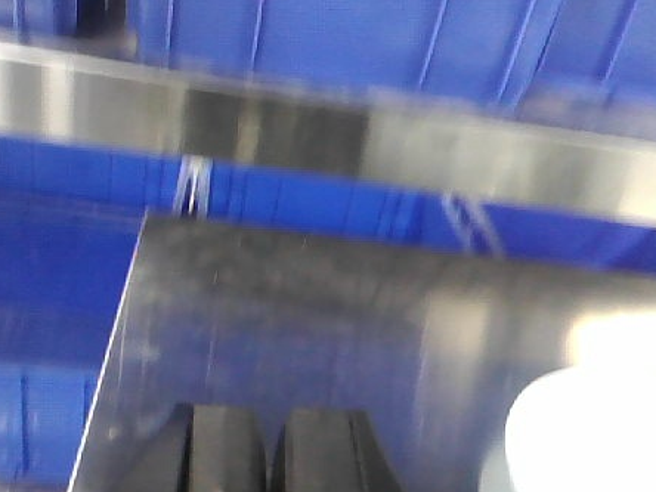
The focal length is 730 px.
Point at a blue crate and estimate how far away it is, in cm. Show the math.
Pixel: (435, 34)
Endpoints: (139, 40), (545, 40)
Apparent span = 545 - 139 = 406 px
Actual span ≈ 31.1 cm
Distance from the camera = focal length * actual span / apparent span = 730 * 31.1 / 406 = 55.9 cm
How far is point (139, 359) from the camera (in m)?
0.427
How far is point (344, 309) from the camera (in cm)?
49.8
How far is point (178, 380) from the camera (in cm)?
41.6
